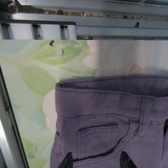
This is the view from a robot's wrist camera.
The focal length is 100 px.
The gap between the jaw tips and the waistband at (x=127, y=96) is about 7.1 cm.
